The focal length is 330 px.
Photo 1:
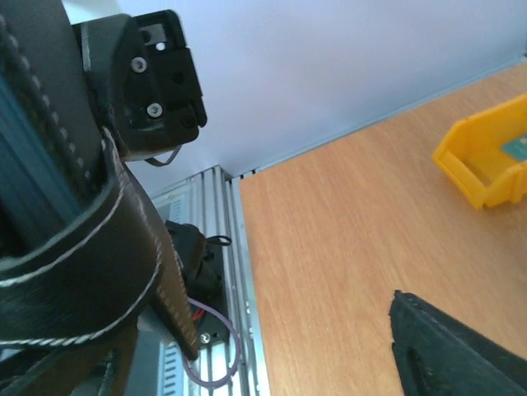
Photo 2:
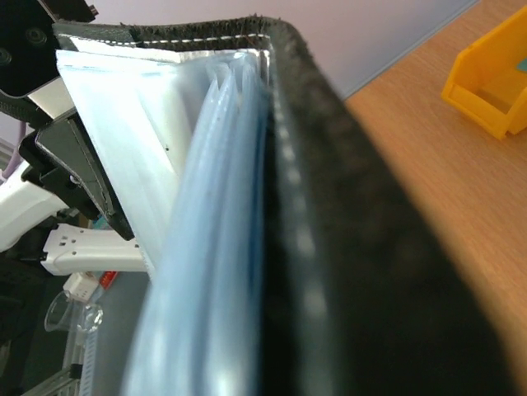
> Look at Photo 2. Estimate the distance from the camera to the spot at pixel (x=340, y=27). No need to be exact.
Around 625 millimetres.
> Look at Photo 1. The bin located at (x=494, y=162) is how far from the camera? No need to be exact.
Roughly 503 millimetres.
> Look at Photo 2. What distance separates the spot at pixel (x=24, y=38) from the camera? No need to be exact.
146 millimetres.
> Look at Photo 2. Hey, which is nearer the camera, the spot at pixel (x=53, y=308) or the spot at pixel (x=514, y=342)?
It looks like the spot at pixel (x=514, y=342) is nearer.
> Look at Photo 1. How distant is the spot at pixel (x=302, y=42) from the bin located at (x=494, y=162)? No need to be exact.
Best guess: 387 millimetres.
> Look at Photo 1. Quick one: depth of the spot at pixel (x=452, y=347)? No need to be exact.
Around 64 millimetres.
